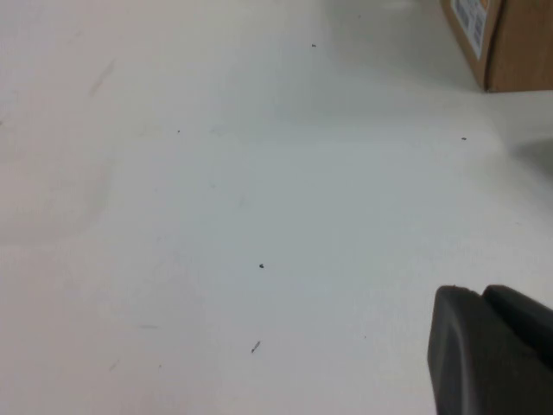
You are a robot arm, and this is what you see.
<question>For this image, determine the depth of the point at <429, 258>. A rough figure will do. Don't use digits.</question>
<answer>Twenty-eight centimetres</answer>
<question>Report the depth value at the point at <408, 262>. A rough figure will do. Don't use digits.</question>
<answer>Twenty-eight centimetres</answer>
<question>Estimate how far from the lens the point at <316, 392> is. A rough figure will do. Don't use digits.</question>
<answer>Twenty-three centimetres</answer>
